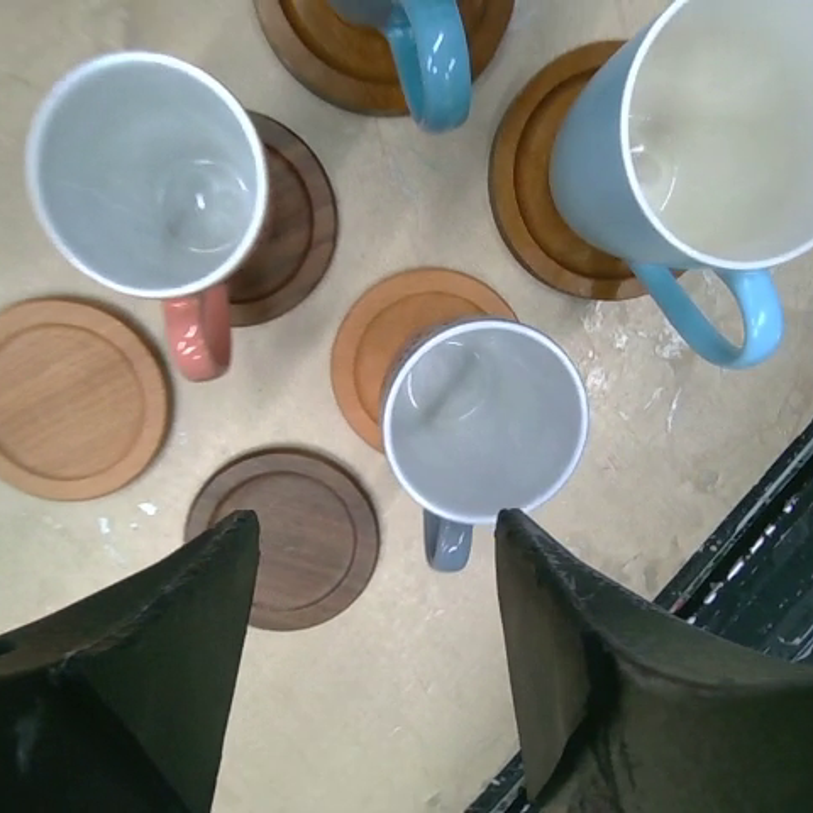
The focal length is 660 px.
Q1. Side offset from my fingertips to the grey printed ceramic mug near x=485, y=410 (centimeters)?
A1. 4.1 centimeters right, roughly.

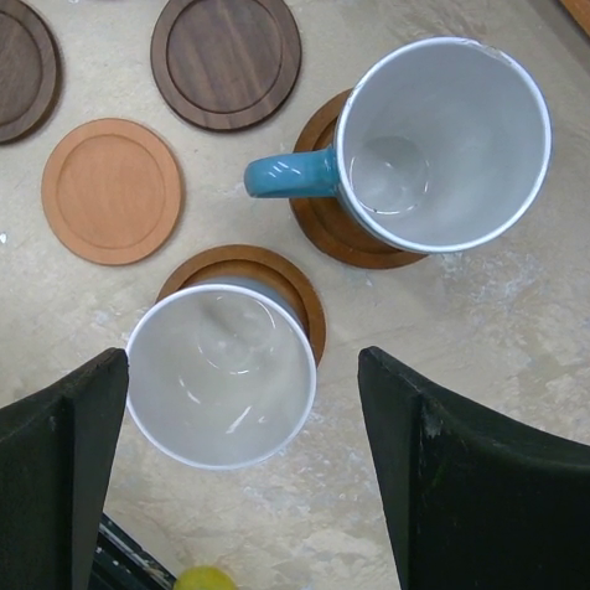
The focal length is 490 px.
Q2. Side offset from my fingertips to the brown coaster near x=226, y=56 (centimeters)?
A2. 1.1 centimeters left, roughly.

